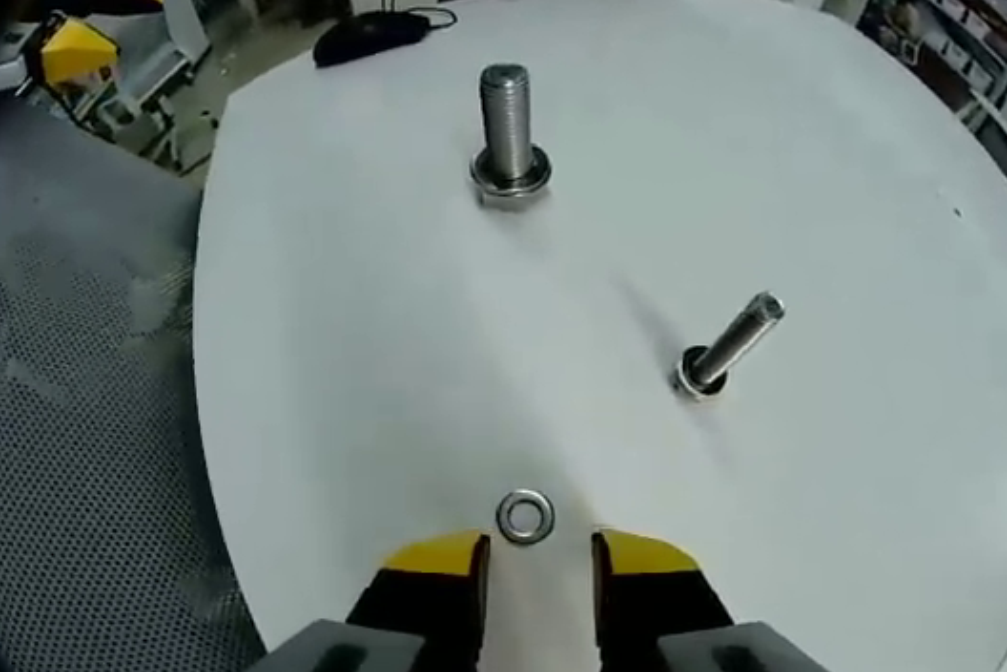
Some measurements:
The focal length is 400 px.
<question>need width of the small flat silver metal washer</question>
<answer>19 mm</answer>
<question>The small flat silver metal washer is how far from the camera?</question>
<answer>128 mm</answer>
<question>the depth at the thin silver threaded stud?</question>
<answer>112 mm</answer>
